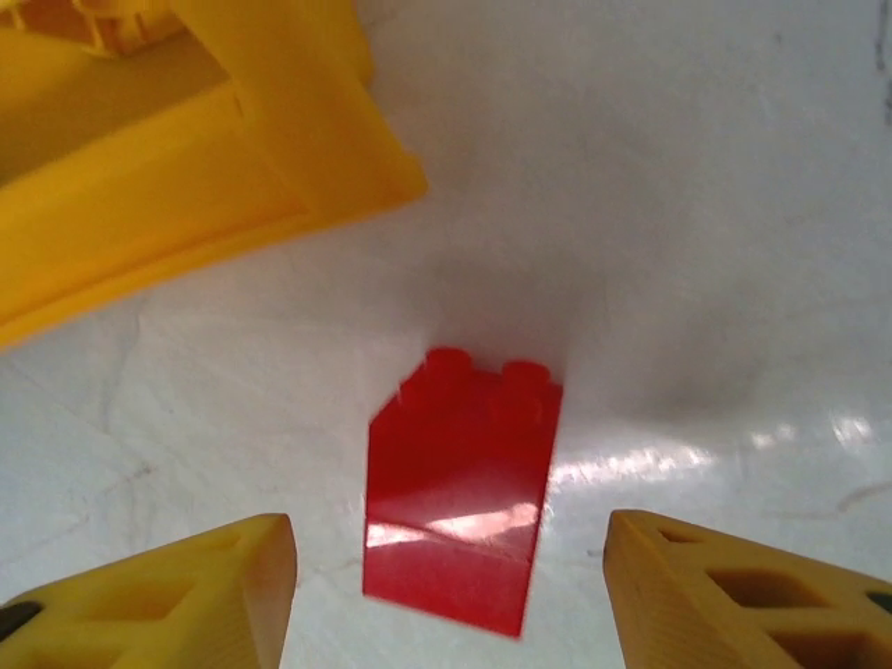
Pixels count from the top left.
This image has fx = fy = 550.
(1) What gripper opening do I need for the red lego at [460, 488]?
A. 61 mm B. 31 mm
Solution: B.
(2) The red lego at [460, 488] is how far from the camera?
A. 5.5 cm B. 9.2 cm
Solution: B.
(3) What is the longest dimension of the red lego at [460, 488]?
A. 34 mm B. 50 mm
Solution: B.
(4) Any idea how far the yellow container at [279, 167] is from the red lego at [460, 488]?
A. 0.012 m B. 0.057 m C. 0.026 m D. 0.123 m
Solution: B.
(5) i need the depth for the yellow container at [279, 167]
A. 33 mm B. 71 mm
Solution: B.
